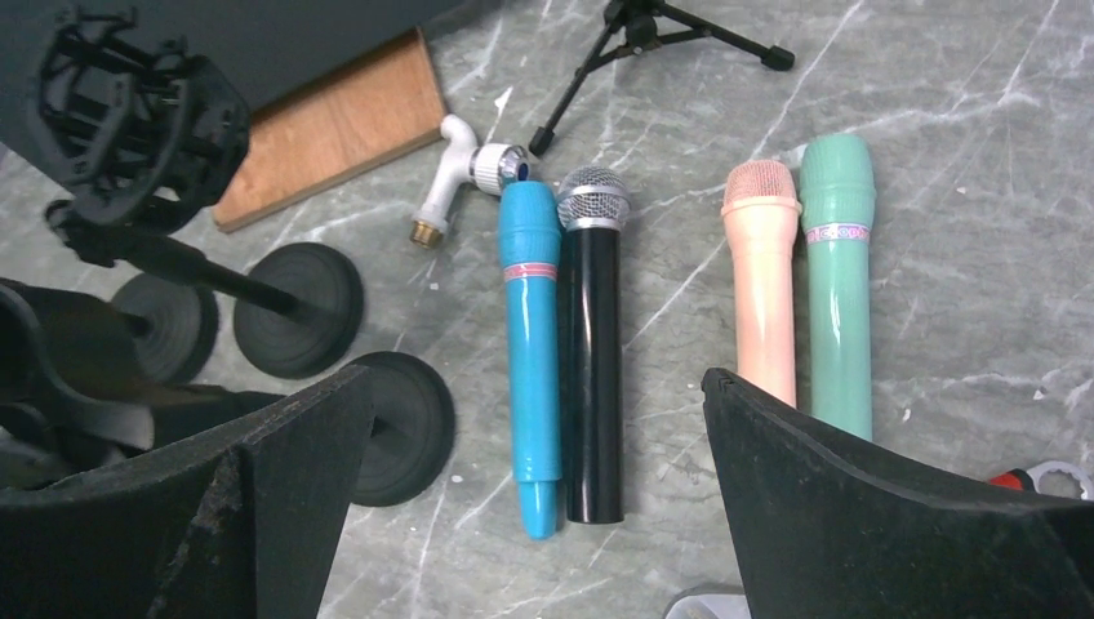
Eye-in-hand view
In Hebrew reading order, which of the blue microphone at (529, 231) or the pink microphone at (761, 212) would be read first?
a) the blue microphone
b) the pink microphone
b)
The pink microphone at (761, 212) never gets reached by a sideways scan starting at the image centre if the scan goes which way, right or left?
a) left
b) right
a)
